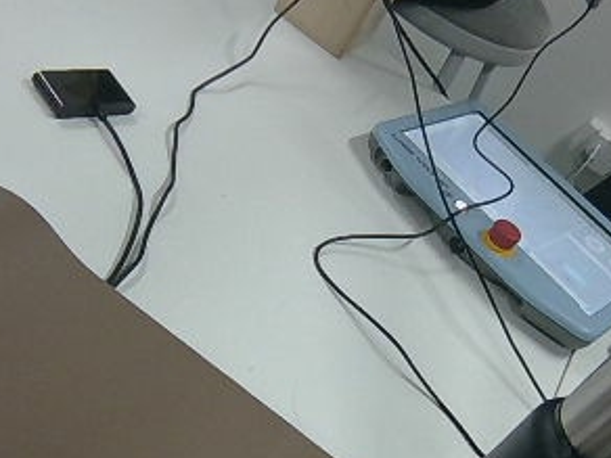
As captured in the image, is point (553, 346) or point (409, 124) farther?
point (409, 124)

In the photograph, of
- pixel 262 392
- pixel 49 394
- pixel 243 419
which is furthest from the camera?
pixel 262 392

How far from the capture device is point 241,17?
1014mm

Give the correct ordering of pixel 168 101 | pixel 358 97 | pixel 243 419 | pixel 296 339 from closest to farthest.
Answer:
pixel 243 419
pixel 296 339
pixel 168 101
pixel 358 97

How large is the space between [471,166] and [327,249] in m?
0.219

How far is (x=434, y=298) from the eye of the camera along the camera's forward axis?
0.826 meters

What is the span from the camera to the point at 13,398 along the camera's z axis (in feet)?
1.470

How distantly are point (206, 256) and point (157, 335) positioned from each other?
0.711ft

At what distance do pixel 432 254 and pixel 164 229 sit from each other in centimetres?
26.1

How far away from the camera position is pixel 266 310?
2.360ft

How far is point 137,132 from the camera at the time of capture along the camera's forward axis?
798 millimetres

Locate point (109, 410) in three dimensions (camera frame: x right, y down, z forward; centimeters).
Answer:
(-9.5, 8.8, 46.8)

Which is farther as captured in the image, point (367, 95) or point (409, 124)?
point (367, 95)

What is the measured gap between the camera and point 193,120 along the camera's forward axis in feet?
2.780

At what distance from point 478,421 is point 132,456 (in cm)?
35.8

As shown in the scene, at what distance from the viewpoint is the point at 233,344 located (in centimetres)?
67.9

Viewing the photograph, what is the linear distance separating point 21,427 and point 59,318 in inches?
2.83

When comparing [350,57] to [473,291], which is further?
[350,57]

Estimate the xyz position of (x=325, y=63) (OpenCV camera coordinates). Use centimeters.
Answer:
(2.1, -17.1, 103.0)

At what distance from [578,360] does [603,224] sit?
0.192 metres

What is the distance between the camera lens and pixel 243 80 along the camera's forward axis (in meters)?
0.932

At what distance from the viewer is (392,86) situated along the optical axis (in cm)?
106.5

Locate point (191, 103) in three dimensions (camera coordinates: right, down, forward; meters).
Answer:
(-0.099, -0.109, 0.863)
